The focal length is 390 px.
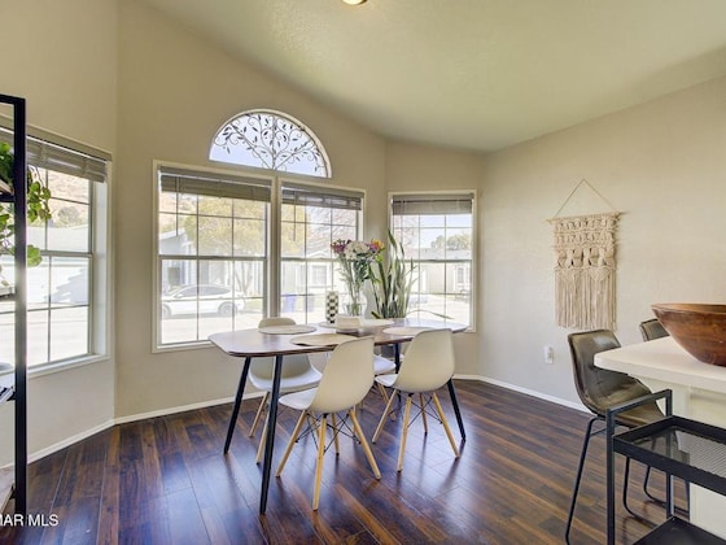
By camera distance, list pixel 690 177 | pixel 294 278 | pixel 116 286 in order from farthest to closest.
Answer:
pixel 294 278 → pixel 116 286 → pixel 690 177

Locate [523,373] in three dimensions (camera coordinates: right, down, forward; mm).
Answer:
(1571, 983, 3771)

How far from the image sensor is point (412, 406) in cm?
341

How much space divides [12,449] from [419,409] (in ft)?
8.96

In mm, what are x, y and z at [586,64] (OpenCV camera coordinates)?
(1455, -1349, 2483)

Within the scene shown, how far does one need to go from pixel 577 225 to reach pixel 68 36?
157 inches

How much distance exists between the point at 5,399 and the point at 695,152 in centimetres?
402

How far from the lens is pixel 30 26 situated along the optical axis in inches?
97.5

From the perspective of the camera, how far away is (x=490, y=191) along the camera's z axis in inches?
163

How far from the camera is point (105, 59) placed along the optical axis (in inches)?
117

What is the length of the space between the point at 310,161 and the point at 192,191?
3.85 feet

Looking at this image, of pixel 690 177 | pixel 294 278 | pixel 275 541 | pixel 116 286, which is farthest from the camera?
pixel 294 278

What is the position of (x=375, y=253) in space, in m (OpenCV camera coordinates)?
(0.10, -0.14, 2.91)

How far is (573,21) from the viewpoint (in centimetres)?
215

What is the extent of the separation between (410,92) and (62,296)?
3.04 m

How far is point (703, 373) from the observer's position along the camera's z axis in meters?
0.90

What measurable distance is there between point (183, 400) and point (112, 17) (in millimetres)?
3001

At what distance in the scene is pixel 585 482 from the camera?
2166 mm

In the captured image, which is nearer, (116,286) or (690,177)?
(690,177)

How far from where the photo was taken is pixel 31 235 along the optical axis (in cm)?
267

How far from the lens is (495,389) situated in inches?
153

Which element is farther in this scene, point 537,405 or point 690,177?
point 537,405

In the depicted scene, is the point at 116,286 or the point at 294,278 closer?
the point at 116,286
